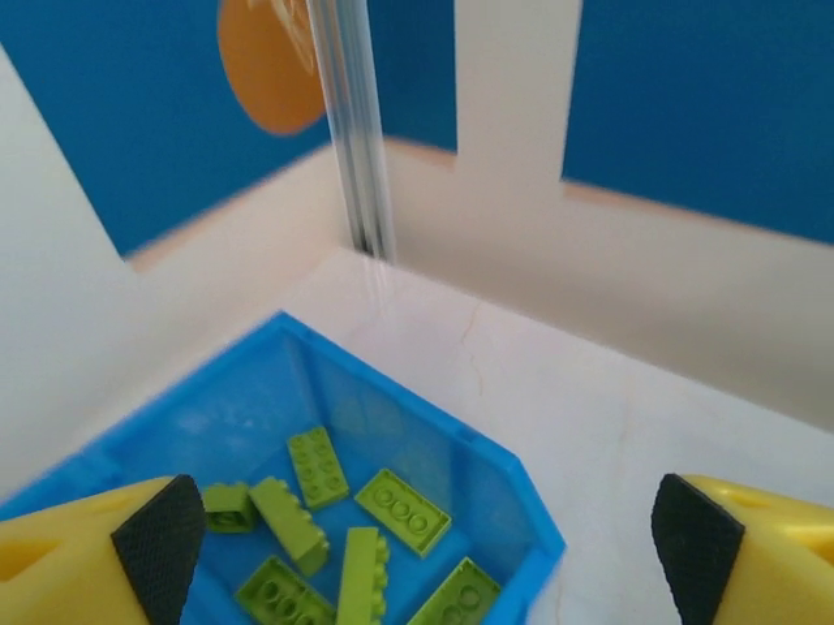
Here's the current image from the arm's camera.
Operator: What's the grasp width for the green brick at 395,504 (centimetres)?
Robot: 3 centimetres or so.
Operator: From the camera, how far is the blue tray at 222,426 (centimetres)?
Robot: That's 36 centimetres.
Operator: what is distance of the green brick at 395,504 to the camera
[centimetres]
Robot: I'd estimate 36 centimetres.
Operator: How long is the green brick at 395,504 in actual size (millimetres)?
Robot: Somewhere around 66 millimetres.
